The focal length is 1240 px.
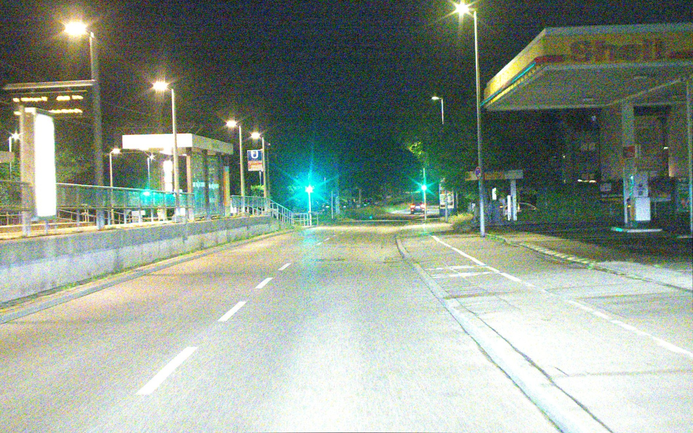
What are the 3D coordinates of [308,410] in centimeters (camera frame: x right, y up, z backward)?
(-26, -143, -898)

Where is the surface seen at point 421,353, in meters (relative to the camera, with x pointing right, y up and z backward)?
(0.76, -1.38, -12.16)

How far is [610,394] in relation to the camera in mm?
8638

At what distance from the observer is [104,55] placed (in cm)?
2662

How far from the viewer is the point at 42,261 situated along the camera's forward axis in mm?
19304

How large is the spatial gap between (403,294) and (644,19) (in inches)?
573

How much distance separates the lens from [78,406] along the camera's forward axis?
369 inches

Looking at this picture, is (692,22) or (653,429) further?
(692,22)

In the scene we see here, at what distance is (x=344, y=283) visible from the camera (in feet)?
76.8

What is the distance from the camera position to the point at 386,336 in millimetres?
13920

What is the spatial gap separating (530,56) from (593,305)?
76.5 feet

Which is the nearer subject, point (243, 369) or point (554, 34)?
point (243, 369)

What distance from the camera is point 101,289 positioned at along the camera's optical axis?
2198cm

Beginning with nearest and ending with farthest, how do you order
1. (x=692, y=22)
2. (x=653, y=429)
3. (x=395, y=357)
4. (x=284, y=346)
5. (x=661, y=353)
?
(x=653, y=429) → (x=661, y=353) → (x=395, y=357) → (x=284, y=346) → (x=692, y=22)

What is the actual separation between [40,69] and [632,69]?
53.3 metres

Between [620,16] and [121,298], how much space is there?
54.6 feet

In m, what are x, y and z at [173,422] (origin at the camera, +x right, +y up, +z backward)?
(-1.17, -1.43, -8.47)

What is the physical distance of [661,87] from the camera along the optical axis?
129 feet

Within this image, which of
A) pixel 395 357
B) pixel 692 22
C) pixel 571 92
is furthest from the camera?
pixel 571 92

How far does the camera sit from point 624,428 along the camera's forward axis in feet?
24.2

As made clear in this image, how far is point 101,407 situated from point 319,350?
3677 mm

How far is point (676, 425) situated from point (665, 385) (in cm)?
151

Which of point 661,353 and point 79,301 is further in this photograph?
point 79,301
